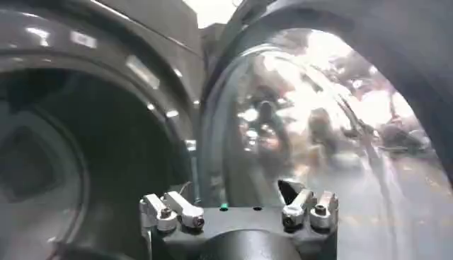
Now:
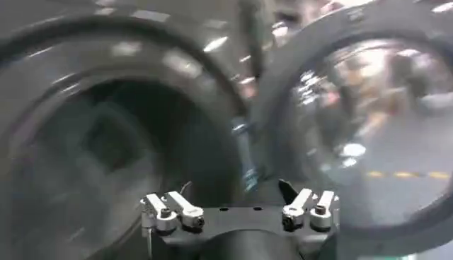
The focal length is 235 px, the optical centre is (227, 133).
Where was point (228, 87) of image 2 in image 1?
[185, 107]
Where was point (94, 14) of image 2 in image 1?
out of view
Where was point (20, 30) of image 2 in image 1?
out of view
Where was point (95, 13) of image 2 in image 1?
out of view
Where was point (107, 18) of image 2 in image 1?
out of view
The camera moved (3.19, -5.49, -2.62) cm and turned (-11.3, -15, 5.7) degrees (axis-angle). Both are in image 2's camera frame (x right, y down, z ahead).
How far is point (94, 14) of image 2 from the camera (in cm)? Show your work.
In image 1: out of view, so can't triangulate
Estimated depth ≈ 34.4 cm
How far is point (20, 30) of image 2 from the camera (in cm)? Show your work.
In image 1: out of view, so can't triangulate
Estimated depth ≈ 28.8 cm
